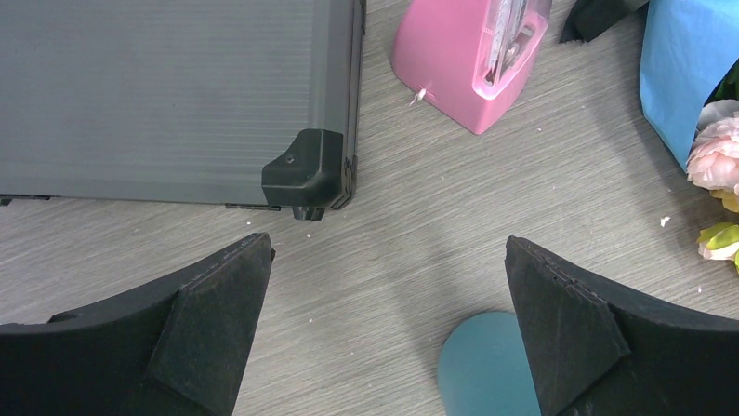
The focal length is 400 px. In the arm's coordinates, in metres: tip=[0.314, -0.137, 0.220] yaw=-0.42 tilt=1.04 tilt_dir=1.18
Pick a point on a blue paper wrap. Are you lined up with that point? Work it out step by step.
Blue paper wrap: at (713, 13)
Where the gripper would land if lowered straight down: (402, 253)
Error right in the picture ≈ 0.210 m
Error up in the picture ≈ 0.155 m
Picture right, in the arm's axes = (cos(yaw), sin(yaw)) = (cos(-0.42), sin(-0.42)) = (0.913, -0.408)
Picture up, in the arm's axes = (-sin(yaw), cos(yaw)) = (0.408, 0.913)
Move = error right × picture right + error up × picture up = 0.210 × (0.913, -0.408) + 0.155 × (0.408, 0.913) = (0.255, 0.056) m
Target = tip + move = (0.314, -0.137) + (0.255, 0.056) = (0.569, -0.081) m
Distance to move = √(0.255² + 0.056²) = 0.261 m
Lined up (within 0.02 m)? 0.261 ≥ 0.02, so no
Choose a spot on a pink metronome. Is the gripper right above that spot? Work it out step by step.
Pink metronome: at (474, 20)
Where the gripper would land if lowered straight down: (402, 253)
Error right in the picture ≈ 0.047 m
Error up in the picture ≈ 0.133 m
Picture right, in the arm's axes = (cos(yaw), sin(yaw)) = (cos(-0.42), sin(-0.42)) = (0.913, -0.408)
Picture up, in the arm's axes = (-sin(yaw), cos(yaw)) = (0.408, 0.913)
Move = error right × picture right + error up × picture up = 0.047 × (0.913, -0.408) + 0.133 × (0.408, 0.913) = (0.097, 0.102) m
Target = tip + move = (0.314, -0.137) + (0.097, 0.102) = (0.411, -0.035) m
Distance to move = √(0.097² + 0.102²) = 0.141 m
Lined up (within 0.02 m)? 0.141 ≥ 0.02, so no
